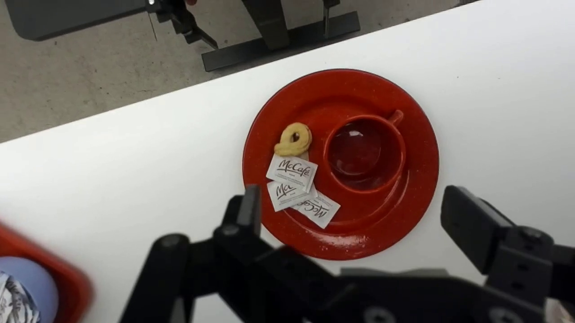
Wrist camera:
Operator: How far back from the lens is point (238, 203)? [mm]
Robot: 138
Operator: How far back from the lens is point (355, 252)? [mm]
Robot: 460
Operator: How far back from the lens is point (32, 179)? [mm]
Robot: 506
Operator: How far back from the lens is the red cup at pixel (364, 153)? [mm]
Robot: 454
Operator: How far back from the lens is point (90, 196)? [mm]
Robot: 504
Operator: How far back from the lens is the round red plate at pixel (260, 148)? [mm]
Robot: 458
